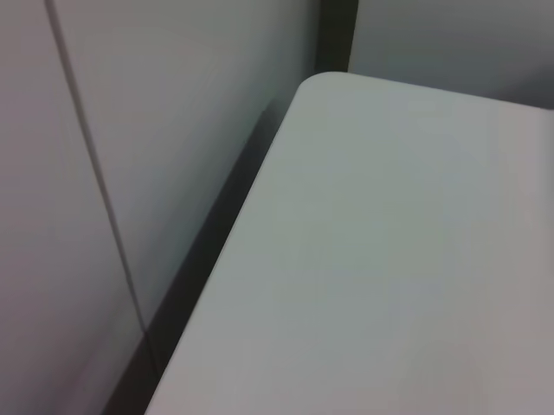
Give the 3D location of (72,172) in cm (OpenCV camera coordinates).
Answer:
(-7.9, -1.5, 21.1)

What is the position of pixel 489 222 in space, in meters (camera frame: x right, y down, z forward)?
(0.121, 0.007, 0.296)

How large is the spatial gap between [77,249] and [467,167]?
0.23 m

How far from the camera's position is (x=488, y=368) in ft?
0.77

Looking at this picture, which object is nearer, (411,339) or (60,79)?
(60,79)

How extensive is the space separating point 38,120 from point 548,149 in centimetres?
30.0

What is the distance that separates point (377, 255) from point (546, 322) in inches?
3.31

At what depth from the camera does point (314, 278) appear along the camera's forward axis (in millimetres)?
265

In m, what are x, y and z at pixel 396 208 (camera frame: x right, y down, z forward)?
(0.071, -0.001, 0.300)

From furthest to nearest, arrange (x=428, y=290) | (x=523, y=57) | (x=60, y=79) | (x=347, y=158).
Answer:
1. (x=523, y=57)
2. (x=347, y=158)
3. (x=428, y=290)
4. (x=60, y=79)

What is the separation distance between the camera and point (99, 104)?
0.22m

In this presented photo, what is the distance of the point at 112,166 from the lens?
0.24 m

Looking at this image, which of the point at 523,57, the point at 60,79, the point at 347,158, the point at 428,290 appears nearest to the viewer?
the point at 60,79

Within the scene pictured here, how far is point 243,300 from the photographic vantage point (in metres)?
0.26

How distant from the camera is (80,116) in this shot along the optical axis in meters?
0.21

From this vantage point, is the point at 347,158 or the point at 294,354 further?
the point at 347,158

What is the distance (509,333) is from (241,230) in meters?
0.14

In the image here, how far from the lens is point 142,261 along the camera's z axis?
28.6cm

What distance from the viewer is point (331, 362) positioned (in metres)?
0.23

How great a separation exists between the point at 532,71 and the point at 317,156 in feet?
0.81

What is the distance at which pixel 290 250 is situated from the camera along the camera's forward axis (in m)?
0.28

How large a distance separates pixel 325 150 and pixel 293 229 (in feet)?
0.23

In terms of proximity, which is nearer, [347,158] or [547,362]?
[547,362]
